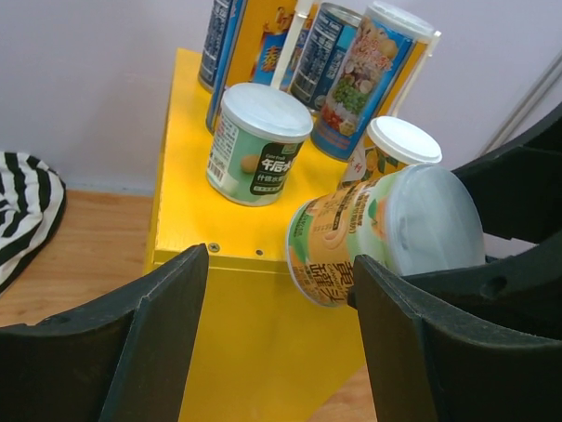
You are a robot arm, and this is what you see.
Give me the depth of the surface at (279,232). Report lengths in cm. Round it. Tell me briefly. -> Looks like 27 cm.
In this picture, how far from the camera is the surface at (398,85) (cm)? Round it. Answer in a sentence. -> The surface at (398,85) sits about 34 cm away.
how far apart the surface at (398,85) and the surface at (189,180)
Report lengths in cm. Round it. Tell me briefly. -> About 21 cm.
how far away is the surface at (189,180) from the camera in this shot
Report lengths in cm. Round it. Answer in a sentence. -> It's about 28 cm away.
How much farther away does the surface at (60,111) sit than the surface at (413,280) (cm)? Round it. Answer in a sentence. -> The surface at (60,111) is farther by 47 cm.
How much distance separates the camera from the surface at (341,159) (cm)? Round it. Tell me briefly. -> Close to 39 cm.
